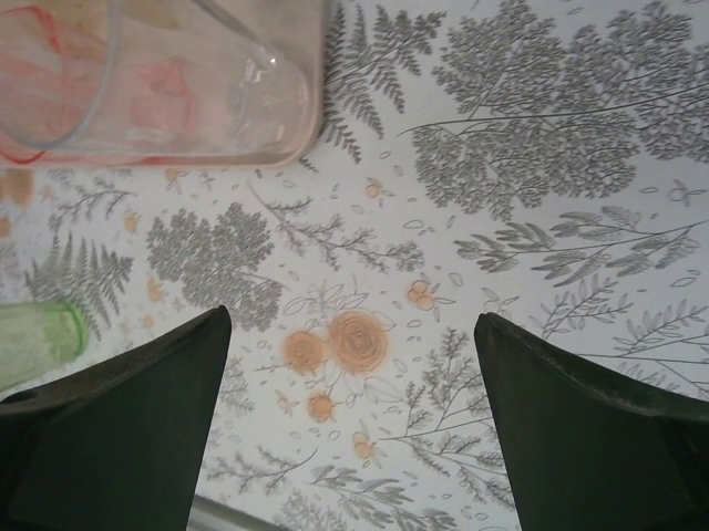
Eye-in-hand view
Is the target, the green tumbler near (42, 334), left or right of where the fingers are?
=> Left
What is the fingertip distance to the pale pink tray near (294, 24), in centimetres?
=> 20.1 cm
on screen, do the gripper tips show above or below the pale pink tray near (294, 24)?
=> Below
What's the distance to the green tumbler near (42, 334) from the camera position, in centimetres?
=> 35.4 cm
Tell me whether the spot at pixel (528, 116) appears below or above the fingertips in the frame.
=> Above
